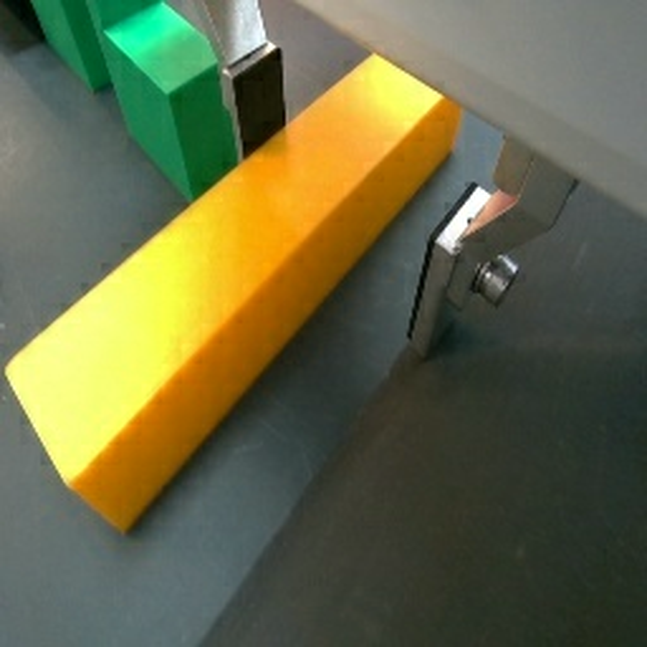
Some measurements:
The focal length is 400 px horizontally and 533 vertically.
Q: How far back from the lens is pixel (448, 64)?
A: 5.9 centimetres
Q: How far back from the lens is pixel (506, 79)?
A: 5.4 centimetres
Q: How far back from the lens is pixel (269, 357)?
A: 14.9 centimetres
